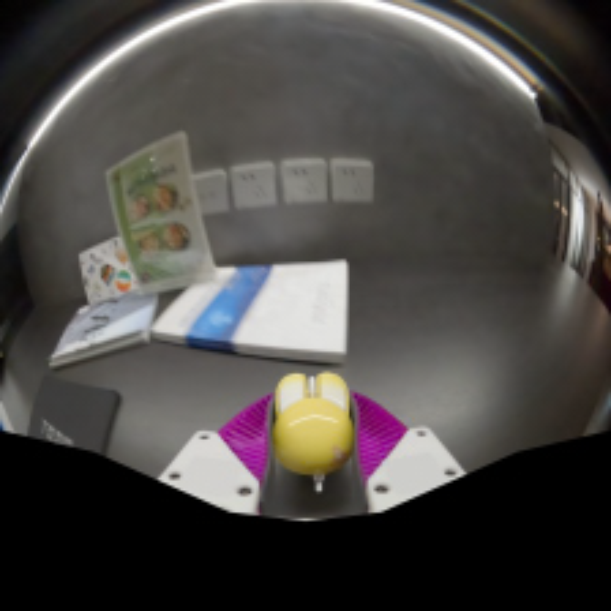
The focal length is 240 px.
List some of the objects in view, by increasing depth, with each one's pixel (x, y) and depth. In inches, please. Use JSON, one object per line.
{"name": "white blue book", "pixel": [298, 312], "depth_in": 13.7}
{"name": "white wall socket", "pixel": [211, 186], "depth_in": 16.8}
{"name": "white wall socket", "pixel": [255, 184], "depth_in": 17.1}
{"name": "white wall socket", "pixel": [304, 181], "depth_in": 17.4}
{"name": "white wall socket", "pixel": [353, 178], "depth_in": 17.5}

